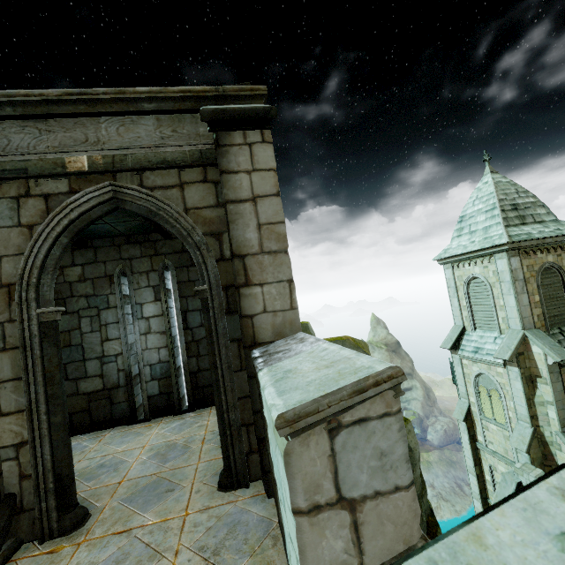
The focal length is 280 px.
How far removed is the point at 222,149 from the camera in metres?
3.48

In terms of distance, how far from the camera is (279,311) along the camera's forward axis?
135 inches

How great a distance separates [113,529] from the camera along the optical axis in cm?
311

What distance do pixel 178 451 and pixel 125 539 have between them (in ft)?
5.74

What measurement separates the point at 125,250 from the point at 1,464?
14.8ft

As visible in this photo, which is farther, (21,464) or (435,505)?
(435,505)

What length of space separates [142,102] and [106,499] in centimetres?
525

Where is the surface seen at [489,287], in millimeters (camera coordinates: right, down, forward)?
(12446, 292, 16984)

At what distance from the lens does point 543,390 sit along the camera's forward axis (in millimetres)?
14812

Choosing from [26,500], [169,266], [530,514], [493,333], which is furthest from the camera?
[493,333]

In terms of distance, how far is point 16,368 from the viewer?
3234mm

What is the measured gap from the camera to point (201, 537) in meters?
2.80

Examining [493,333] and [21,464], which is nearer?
[21,464]

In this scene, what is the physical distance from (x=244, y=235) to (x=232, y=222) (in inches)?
8.3

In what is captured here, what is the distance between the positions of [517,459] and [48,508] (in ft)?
69.1

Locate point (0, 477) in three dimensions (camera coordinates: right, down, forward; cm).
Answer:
(-308, 213, 309)

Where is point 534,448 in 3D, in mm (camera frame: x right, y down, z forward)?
(13292, 8776, 14898)

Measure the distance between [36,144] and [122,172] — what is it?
1158 millimetres

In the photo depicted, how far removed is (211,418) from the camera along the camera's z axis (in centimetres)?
592

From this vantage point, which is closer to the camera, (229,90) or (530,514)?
(530,514)

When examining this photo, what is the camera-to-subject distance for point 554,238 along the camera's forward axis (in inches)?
627

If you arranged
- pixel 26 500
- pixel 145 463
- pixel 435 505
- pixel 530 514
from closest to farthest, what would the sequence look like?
pixel 530 514, pixel 26 500, pixel 145 463, pixel 435 505

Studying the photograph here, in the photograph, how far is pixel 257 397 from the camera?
3.29 meters
